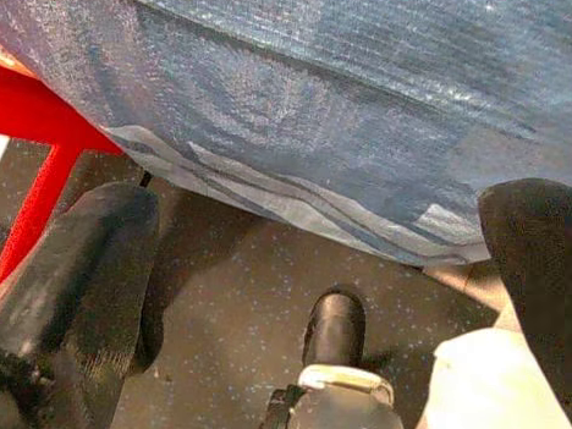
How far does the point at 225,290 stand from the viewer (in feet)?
2.18

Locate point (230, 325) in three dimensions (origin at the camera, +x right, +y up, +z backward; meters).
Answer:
(-0.075, -0.148, -0.664)

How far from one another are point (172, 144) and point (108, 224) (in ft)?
0.84

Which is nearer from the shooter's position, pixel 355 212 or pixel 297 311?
pixel 355 212

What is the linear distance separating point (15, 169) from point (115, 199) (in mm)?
744

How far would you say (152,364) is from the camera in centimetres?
68.0

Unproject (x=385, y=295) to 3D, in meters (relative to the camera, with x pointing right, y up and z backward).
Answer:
(0.125, -0.102, -0.643)

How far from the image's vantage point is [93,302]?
6.5cm

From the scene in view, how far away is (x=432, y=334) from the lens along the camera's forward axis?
0.64 meters

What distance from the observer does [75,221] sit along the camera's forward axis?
7.3 centimetres

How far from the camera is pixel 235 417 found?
2.180ft

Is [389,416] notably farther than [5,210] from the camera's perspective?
No

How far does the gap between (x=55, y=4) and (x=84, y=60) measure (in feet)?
0.14

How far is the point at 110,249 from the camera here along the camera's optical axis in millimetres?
70

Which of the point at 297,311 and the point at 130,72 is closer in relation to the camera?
the point at 130,72

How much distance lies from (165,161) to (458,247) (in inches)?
8.43

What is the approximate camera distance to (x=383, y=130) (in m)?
0.18

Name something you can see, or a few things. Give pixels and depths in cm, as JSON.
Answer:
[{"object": "blue tarp", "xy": [348, 61], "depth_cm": 14.9}]
